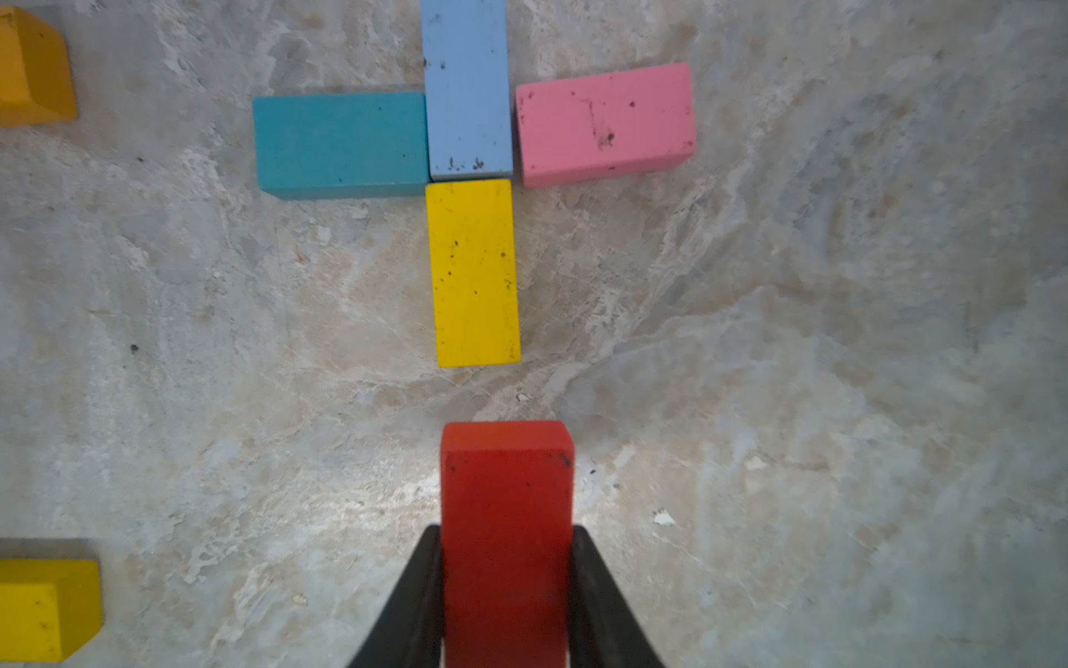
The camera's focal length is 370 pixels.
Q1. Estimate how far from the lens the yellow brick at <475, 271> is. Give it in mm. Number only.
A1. 132

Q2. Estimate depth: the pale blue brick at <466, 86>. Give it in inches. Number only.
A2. 5.1

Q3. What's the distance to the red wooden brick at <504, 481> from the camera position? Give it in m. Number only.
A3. 0.081

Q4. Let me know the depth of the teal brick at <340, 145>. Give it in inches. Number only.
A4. 5.1

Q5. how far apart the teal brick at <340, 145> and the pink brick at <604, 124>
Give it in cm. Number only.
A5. 9.2

